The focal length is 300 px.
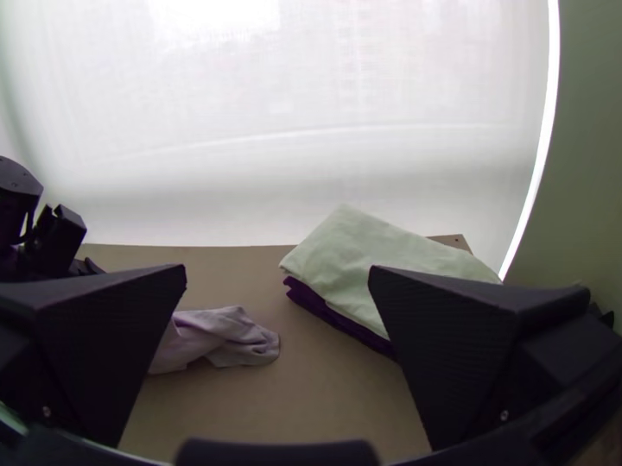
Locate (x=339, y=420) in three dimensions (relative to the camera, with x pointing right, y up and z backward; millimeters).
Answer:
(44, -245, -329)

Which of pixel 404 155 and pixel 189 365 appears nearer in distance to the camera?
pixel 189 365

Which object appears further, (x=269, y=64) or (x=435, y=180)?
(x=435, y=180)

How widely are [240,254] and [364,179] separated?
0.300 meters

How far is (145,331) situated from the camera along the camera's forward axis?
0.244ft

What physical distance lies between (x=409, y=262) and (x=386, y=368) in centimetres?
15.5

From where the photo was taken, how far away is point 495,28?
0.396 meters

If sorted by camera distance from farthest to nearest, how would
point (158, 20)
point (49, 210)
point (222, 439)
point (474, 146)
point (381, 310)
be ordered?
point (474, 146), point (158, 20), point (222, 439), point (49, 210), point (381, 310)

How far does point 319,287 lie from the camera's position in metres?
0.422

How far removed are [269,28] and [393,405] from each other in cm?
61.1

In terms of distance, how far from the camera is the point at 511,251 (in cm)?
76.1

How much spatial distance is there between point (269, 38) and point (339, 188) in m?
0.331

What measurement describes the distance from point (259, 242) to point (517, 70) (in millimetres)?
716

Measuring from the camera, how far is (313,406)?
1.142 feet

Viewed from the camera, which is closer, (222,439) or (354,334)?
(222,439)

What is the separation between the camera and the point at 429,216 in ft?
2.181

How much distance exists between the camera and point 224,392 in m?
0.366

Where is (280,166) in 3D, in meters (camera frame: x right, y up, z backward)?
(-0.061, 0.134, -0.583)

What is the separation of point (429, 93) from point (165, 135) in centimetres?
53.8

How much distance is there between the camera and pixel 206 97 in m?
0.491

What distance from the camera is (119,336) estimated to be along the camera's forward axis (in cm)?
6.2

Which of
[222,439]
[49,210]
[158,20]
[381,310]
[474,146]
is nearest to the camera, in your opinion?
[381,310]

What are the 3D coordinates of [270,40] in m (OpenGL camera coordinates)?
(-0.063, 0.330, -0.431)
